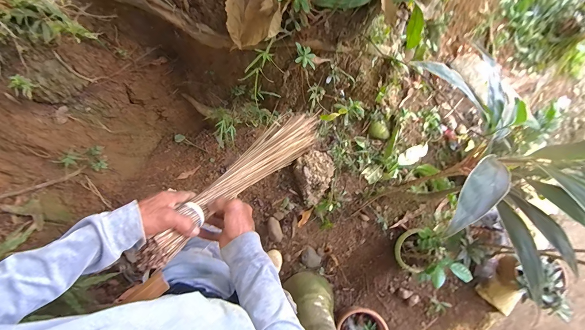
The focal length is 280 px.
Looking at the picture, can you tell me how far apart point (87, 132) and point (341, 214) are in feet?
3.45

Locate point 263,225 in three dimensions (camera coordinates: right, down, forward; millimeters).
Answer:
(-132, 276, 1278)

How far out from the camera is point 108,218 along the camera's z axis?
38.4 cm

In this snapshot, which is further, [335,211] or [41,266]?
[335,211]

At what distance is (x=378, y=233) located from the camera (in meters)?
1.33

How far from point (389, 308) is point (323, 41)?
1.22 metres

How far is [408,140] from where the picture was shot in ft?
4.66

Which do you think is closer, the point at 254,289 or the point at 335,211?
the point at 254,289

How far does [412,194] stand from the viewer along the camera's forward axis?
1.18m

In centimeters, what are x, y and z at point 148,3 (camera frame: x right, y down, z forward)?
(-37.5, -41.9, 72.7)

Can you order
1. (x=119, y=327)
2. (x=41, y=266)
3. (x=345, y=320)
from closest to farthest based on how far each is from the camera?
(x=119, y=327)
(x=41, y=266)
(x=345, y=320)

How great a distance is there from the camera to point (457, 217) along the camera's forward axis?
37.2 cm

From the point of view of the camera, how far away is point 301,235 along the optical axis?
1.28 m

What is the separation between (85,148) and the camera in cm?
98.6

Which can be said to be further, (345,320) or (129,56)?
(345,320)

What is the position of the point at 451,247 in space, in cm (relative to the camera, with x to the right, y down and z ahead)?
(61.3, 31.7, 108.0)

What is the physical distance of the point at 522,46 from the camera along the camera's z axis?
6.918ft

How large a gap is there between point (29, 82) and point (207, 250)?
62.3 cm

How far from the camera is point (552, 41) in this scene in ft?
6.79

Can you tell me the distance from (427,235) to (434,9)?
104.3cm

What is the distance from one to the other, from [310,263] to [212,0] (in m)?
1.08

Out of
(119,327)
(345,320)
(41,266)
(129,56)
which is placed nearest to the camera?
(119,327)

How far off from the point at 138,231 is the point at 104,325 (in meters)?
0.13
